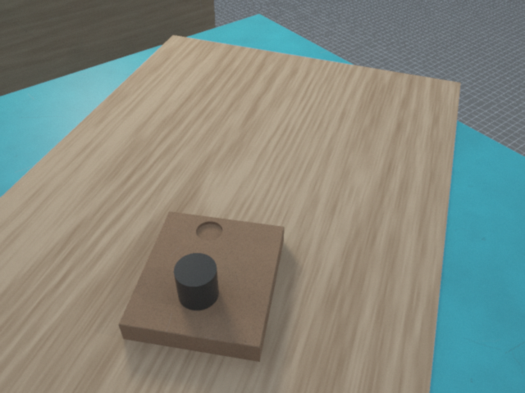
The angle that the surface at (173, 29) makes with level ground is 90°.
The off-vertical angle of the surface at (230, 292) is 90°.
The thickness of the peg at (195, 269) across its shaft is 3 centimeters.
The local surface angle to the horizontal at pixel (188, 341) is 90°.
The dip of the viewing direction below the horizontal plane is 43°.
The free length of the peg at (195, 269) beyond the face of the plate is 3 centimeters.
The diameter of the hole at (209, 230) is 2 centimeters.
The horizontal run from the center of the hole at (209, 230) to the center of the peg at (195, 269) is 6 centimeters.
